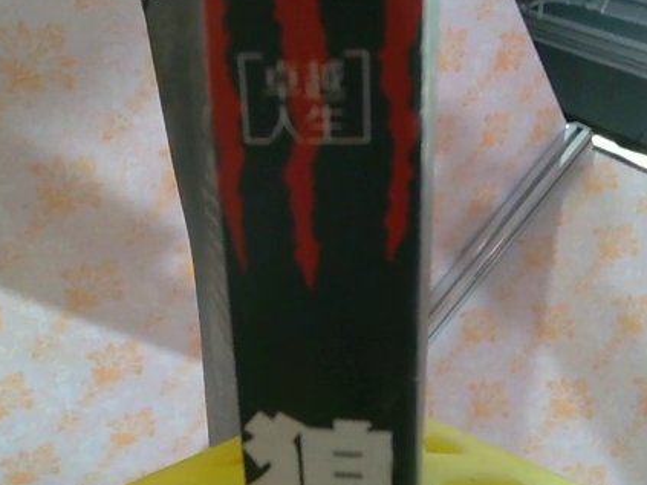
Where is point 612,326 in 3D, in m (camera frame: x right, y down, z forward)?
(0.332, 0.097, 0.678)

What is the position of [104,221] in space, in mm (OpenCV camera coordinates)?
(-170, -17, 475)

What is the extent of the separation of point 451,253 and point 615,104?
8.932 feet

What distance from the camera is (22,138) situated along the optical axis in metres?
0.409

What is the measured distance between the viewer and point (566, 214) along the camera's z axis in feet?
2.494

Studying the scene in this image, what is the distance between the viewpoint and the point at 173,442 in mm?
655

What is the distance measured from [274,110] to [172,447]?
0.673 metres

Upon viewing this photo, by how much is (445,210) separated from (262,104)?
0.691 m

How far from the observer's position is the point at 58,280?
18.87 inches

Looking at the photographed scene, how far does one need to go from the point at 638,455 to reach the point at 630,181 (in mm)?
324

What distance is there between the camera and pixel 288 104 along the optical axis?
0.046 meters

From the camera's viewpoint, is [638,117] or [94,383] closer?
[94,383]

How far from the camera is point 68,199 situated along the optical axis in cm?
44.9

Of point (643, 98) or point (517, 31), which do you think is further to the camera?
point (643, 98)

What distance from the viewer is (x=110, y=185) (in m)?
0.462

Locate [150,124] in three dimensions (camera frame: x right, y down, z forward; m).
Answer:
(-0.129, -0.089, 0.454)

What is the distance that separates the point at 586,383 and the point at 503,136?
0.300 m

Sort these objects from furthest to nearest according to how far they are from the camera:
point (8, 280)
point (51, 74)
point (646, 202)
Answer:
1. point (646, 202)
2. point (8, 280)
3. point (51, 74)

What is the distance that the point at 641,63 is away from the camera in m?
2.872

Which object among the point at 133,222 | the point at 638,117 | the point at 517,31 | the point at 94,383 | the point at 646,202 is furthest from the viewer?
the point at 638,117

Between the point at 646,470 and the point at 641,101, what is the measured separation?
285.9 centimetres

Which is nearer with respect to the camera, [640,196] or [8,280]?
[8,280]

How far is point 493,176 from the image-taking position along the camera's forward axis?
740 millimetres
